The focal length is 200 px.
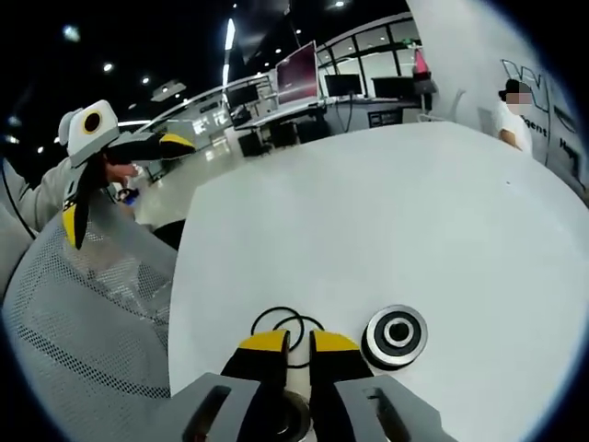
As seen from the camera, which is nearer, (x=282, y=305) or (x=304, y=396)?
(x=304, y=396)

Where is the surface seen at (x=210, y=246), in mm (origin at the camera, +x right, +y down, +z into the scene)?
(-117, 17, 245)

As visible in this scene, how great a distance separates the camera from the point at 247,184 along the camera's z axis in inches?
15.05

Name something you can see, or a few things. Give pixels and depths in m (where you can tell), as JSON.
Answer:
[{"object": "mesh chair", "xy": [84, 322]}, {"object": "wheel", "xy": [396, 336], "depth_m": 0.095}]

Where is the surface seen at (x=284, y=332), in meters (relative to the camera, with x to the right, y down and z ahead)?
(-0.007, 0.055, 0.098)

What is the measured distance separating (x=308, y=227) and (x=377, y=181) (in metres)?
0.143

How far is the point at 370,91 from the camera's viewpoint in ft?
9.255

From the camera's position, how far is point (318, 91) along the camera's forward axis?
19.34 inches

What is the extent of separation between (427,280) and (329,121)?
2522 millimetres

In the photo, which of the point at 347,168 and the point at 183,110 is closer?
the point at 347,168

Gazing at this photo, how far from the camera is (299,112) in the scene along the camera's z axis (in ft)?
1.811

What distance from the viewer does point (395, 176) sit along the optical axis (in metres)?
0.279

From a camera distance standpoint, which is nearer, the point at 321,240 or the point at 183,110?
the point at 321,240

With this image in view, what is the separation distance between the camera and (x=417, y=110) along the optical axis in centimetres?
154.4

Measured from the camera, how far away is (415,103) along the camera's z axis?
1.573m

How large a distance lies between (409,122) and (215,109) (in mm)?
4320

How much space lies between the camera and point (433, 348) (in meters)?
0.093

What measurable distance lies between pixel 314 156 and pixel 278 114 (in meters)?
0.216
